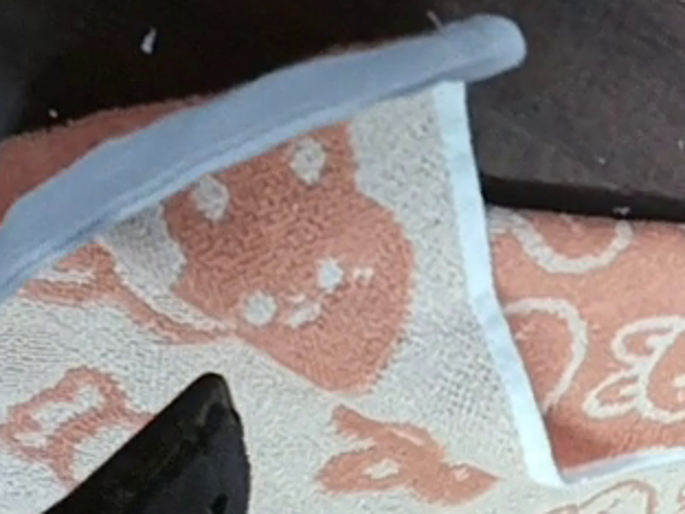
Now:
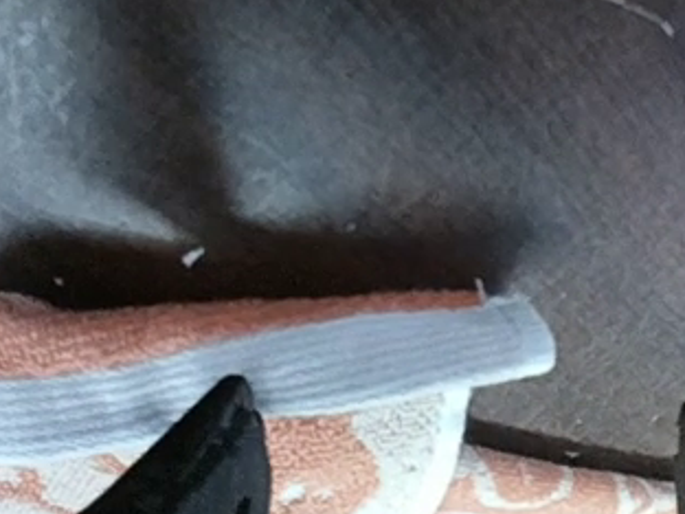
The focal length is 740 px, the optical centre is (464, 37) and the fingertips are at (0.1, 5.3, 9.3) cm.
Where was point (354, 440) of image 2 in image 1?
[363, 197]
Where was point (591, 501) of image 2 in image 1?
[664, 247]
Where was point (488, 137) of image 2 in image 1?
out of view
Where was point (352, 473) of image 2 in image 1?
[378, 236]
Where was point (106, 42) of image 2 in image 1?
out of view
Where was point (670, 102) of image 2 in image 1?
out of view
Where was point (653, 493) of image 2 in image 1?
out of view
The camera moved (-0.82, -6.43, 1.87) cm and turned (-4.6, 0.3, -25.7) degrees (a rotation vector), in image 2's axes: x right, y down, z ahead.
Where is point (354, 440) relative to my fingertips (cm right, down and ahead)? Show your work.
Same point in image 1: (363, 197)
Lens distortion: too large to triangulate
Estimated depth ≈ 11.6 cm
Right of the camera ≈ -1.9 cm
Down from the camera ≈ 7.1 cm
Offset = (right, down, depth) - fingertips = (-1.9, 7.1, 11.6) - (0.1, 5.3, 9.3) = (-2.0, 1.8, 2.3) cm
Is that point where the fingertips would close? no
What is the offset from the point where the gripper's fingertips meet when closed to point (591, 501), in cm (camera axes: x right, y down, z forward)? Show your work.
Same point in image 1: (664, 247)
Lens distortion: too large to triangulate
Estimated depth ≈ 16.6 cm
Right of the camera ≈ 3.3 cm
Down from the camera ≈ 12.2 cm
Offset = (right, down, depth) - fingertips = (3.3, 12.2, 16.6) - (0.1, 5.3, 9.3) = (3.2, 6.9, 7.3) cm
Is that point where the fingertips would close? no
